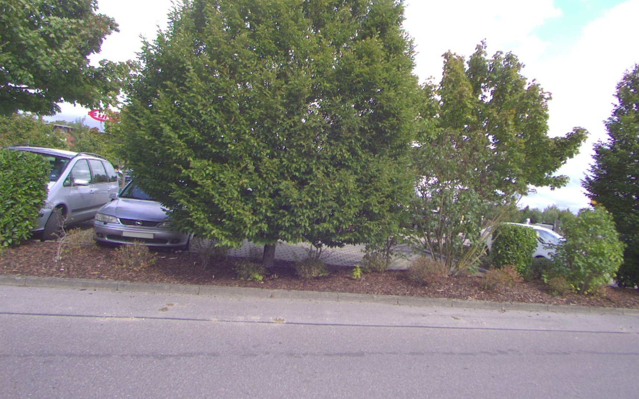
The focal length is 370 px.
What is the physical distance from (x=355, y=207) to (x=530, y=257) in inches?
193

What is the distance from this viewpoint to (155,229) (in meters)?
6.67

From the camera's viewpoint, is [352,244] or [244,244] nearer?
[244,244]

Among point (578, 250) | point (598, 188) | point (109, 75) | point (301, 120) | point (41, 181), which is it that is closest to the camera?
point (301, 120)

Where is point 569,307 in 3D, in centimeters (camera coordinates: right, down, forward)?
(462, 192, 659)

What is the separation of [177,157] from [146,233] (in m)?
2.60

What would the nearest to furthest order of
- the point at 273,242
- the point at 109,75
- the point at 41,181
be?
1. the point at 273,242
2. the point at 41,181
3. the point at 109,75

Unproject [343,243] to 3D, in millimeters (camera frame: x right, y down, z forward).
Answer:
(432, 749, 6488)

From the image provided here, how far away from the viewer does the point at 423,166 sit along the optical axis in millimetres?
6323

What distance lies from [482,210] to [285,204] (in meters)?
3.85

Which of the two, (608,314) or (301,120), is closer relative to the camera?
(301,120)

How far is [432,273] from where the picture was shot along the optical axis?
6.43 meters

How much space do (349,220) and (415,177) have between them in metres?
1.38

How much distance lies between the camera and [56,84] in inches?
370

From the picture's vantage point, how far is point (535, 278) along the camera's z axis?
8.54 metres

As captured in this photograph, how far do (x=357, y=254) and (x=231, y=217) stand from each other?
6.08 metres

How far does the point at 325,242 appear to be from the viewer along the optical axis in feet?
21.0

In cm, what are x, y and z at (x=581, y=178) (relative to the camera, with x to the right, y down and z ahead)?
(725, -55, 988)

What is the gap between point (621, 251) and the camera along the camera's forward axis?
7540 mm

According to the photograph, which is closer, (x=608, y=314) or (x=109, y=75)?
(x=608, y=314)

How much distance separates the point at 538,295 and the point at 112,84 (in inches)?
476

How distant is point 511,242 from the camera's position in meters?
7.87

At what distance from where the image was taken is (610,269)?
6.99 m
